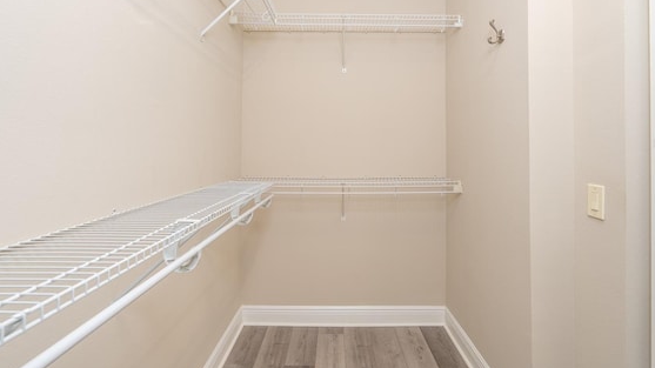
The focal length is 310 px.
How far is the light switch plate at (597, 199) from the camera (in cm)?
111.6
